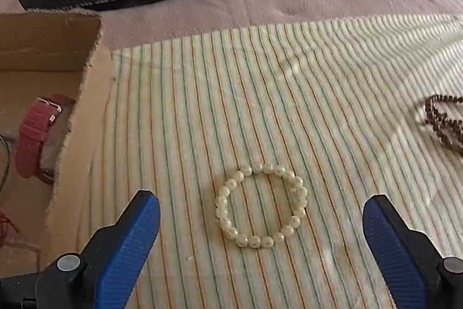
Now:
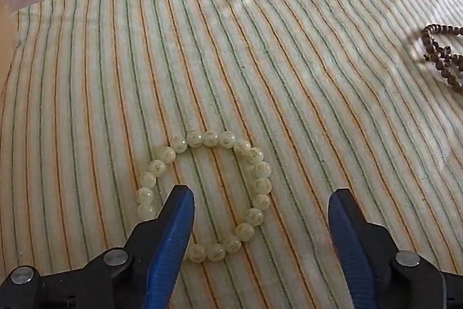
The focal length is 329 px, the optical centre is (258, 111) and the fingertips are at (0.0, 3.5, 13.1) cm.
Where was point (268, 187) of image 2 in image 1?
[304, 203]
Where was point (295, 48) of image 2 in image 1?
[329, 109]
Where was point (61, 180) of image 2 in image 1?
[158, 187]
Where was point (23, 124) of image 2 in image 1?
[123, 143]
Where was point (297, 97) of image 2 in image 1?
[328, 145]
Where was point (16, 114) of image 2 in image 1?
[116, 135]
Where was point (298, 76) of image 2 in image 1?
[329, 130]
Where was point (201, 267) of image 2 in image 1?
[256, 251]
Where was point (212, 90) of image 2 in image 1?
[269, 135]
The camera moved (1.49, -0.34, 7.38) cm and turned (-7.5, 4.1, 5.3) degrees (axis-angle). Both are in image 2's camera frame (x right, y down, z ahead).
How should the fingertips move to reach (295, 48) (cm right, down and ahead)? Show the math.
In image 1: (329, 109)
Lens distortion: small
Without the rotation = (329, 109) rotated by (7.5, -4.1, -5.3) degrees = (303, 61)
Disparity in y = 61 - 48 = 13 px
Pixels from centre = 61 - 111 = -50 px
Depth = (focal length * move down - pixels from centre * move ahead) / disparity = (329 * (-0.34) - (-50) * 7.38) / 13 = (-111.86 - (-369)) / 13 = 257.14 / 13 = 19.8 cm
Right of the camera = (x - centre x) * depth / focal length = (295 - 258) * 19.8 / 329 = 2.2 cm
Down from the camera = (y - centre y) * depth / focal length = (48 - 111) * 19.8 / 329 = -3.8 cm
Offset = (right, down, depth) - fingertips = (2.2, -3.8, 19.8) - (0.0, 3.5, 13.1) = (2.2, -7.3, 6.7) cm
Between the fingers? no
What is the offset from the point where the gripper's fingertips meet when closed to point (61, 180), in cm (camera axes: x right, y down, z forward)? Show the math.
In image 1: (158, 187)
Lens distortion: too large to triangulate
Estimated depth ≈ 13.2 cm
Right of the camera ≈ -9.3 cm
Down from the camera ≈ 3.2 cm
Offset = (right, down, depth) - fingertips = (-9.3, 3.2, 13.2) - (0.0, 3.5, 13.1) = (-9.3, -0.3, 0.1) cm
Between the fingers? no
